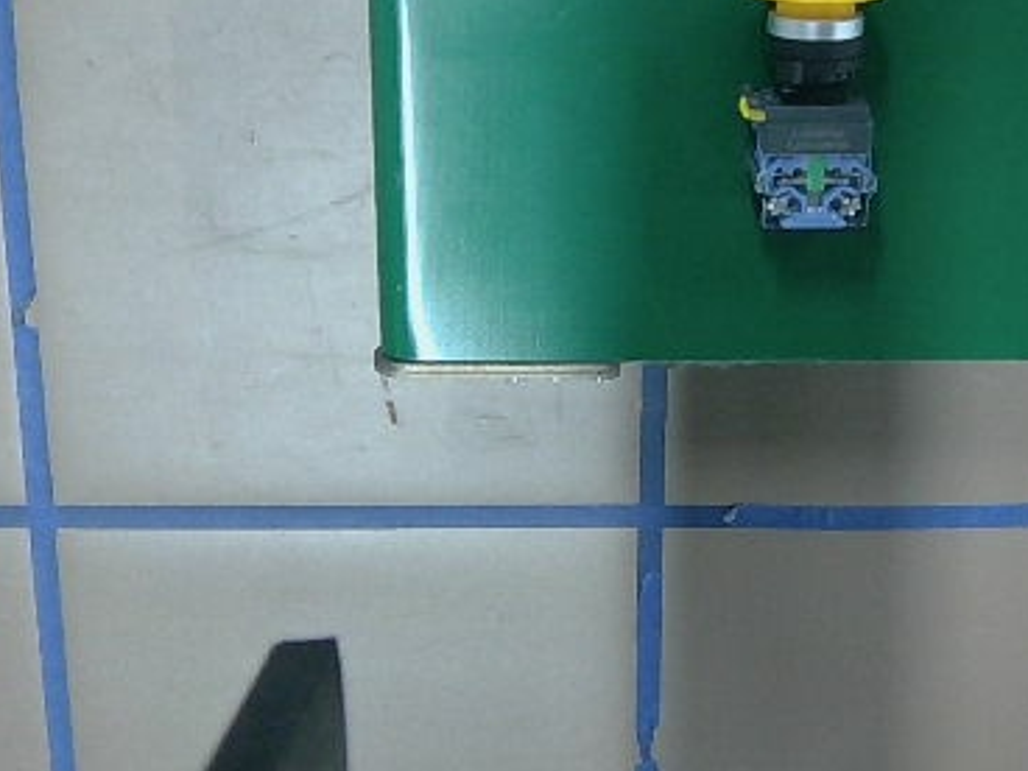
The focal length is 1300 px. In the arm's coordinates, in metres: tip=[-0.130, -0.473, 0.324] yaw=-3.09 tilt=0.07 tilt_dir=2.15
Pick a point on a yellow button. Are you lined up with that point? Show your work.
Yellow button: at (814, 90)
Spot straight below the gripper: (642, 234)
Gap right in the image ≈ 0.052 m
Gap up in the image ≈ 0.046 m
Image right, in the arm's axes = (cos(yaw), sin(yaw)) = (cos(-3.09), sin(-3.09)) = (-0.999, -0.052)
Image up, in the arm's axes = (-sin(yaw), cos(yaw)) = (0.052, -0.999)
Move = gap right × image right + gap up × image up = 0.052 × (-0.999, -0.052) + 0.046 × (0.052, -0.999) = (-0.050, -0.049) m
Goal = tip + move = (-0.130, -0.473) + (-0.050, -0.049) = (-0.180, -0.522) m
Distance to move = √((-0.050)² + (-0.049)²) = 0.070 m
Lined up (within 0.02 m)? 0.070 ≥ 0.02, so no
